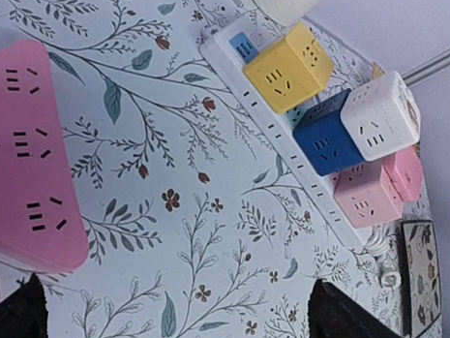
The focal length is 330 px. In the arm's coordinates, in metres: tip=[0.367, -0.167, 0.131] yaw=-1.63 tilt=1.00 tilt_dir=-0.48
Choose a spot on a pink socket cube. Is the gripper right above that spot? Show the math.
Pink socket cube: pixel (368, 198)
Where the gripper would land: (72, 288)
Error right in the image ≈ 0.266 m
Error up in the image ≈ 0.077 m
Image right, in the arm's axes = (cos(yaw), sin(yaw)) = (cos(-1.63), sin(-1.63)) = (-0.059, -0.998)
Image up, in the arm's axes = (-sin(yaw), cos(yaw)) = (0.998, -0.059)
Move = error right × image right + error up × image up = 0.266 × (-0.059, -0.998) + 0.077 × (0.998, -0.059) = (0.061, -0.270) m
New position = tip + move = (0.367, -0.167) + (0.061, -0.270) = (0.428, -0.437) m
Length of the move = √(0.061² + (-0.270)²) = 0.277 m
Lined up (within 0.02 m)? 0.277 ≥ 0.02, so no
